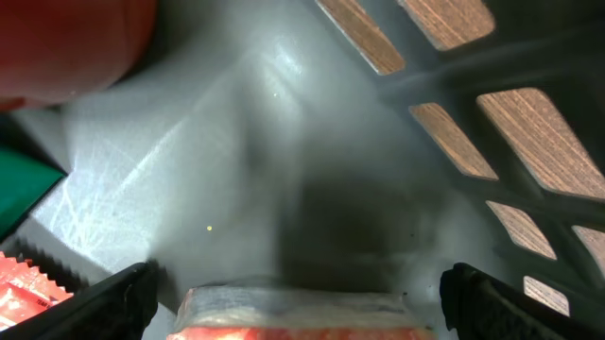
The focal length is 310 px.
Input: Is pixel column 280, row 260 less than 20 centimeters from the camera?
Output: yes
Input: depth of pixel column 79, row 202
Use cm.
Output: approximately 9.2 centimeters
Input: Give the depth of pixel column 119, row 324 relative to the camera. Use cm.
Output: approximately 8.0 centimeters
